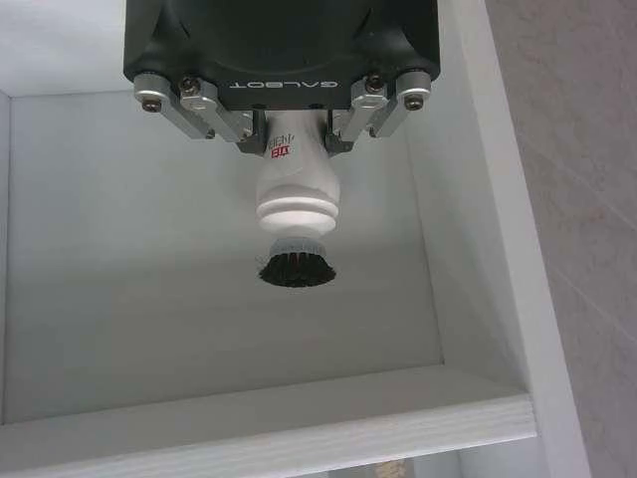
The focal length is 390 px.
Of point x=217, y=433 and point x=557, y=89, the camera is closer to point x=217, y=433.
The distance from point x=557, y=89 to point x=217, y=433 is 13.3 inches.
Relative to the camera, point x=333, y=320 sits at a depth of 9.8 inches.
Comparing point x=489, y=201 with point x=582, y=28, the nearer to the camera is point x=489, y=201.
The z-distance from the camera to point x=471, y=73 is 7.4 inches.
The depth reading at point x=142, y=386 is 9.1 inches.
